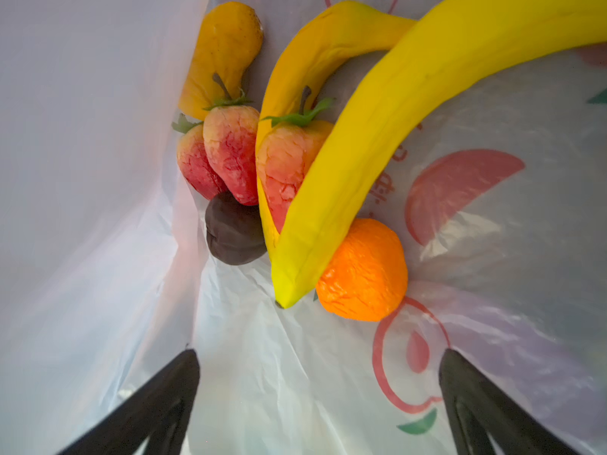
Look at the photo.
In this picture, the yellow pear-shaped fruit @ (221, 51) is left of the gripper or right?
To line up with the yellow pear-shaped fruit @ (221, 51), the gripper must shift left.
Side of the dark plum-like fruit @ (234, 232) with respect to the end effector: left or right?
With respect to the fingers, the dark plum-like fruit @ (234, 232) is located on the left.
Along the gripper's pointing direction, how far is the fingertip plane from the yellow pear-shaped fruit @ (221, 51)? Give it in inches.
The remaining forward travel before the fingers are even with the yellow pear-shaped fruit @ (221, 51) is 5.7 inches.
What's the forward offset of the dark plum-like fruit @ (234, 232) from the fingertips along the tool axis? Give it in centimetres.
Only counting the approach direction, the dark plum-like fruit @ (234, 232) is forward of the fingertip plane by 10.9 centimetres.
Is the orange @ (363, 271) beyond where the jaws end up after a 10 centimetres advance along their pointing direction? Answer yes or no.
No
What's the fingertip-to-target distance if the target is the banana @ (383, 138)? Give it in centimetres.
Measured from the fingertips, the banana @ (383, 138) is 9.0 centimetres away.
